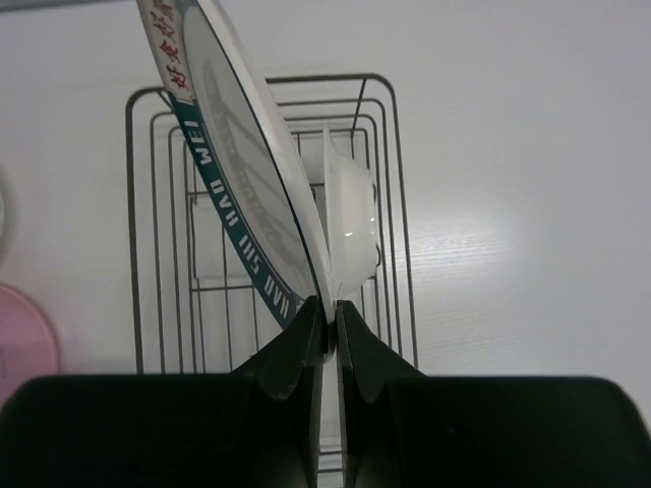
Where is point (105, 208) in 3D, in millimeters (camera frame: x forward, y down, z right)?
(470, -47, -270)

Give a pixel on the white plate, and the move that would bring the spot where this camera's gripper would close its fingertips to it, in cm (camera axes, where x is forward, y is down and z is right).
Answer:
(352,209), offset (17.6, -5.3, 1.9)

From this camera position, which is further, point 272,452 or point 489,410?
point 272,452

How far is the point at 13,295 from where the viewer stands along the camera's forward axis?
45.6 centimetres

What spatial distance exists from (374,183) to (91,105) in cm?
35.4

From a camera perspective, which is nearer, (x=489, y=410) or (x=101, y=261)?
(x=489, y=410)

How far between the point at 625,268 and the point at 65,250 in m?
0.667

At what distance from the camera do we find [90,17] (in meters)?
0.481

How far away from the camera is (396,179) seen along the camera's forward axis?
18.79 inches

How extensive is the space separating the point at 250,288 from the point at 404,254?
0.184 m

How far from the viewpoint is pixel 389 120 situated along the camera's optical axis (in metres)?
0.481

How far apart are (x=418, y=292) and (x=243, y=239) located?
295 millimetres

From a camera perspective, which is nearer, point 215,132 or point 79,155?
point 215,132

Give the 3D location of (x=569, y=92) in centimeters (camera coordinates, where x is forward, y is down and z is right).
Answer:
(48.5, -19.2, 28.9)

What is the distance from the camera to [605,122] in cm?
48.4

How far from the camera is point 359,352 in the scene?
91 mm

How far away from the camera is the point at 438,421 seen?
33mm

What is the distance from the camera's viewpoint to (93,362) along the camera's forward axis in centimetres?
46.3
